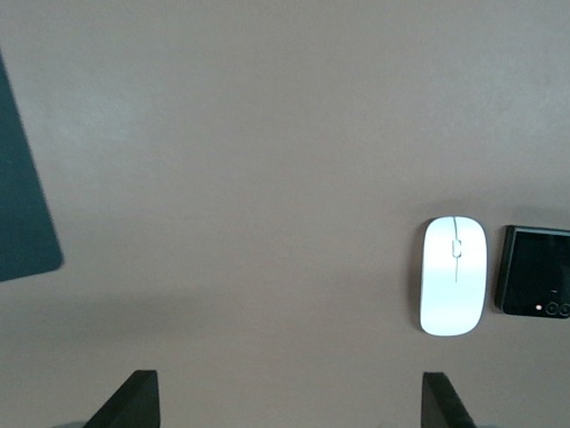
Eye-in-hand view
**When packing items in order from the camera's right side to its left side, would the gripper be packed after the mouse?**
yes

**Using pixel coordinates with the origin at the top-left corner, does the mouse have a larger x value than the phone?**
no

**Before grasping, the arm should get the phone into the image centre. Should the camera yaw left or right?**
right

